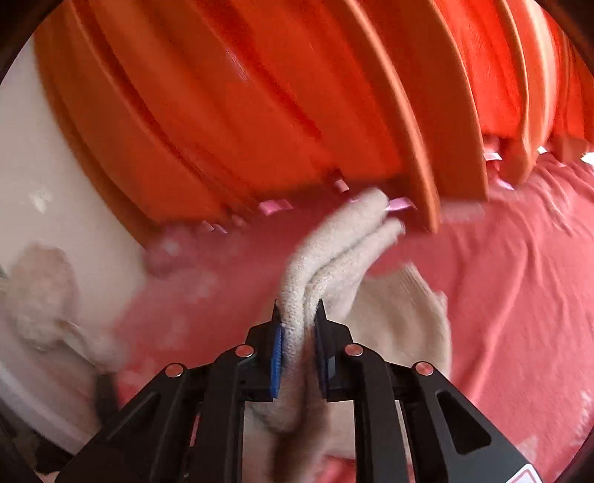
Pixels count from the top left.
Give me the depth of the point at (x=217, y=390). It's about 6.1 cm away.
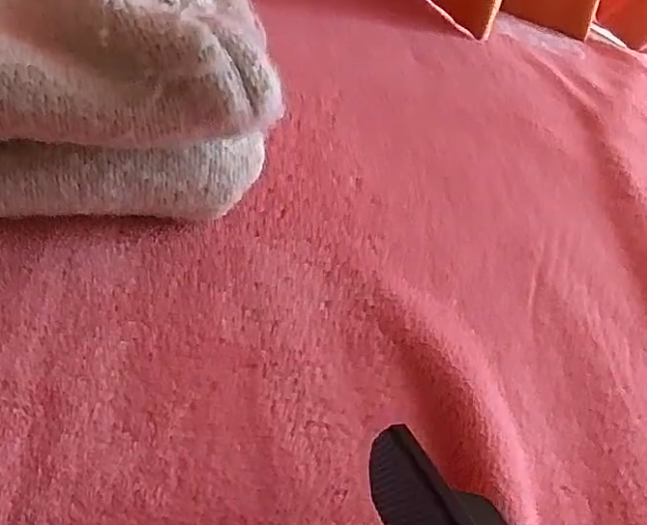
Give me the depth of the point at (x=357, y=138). It's about 24.3 cm away.
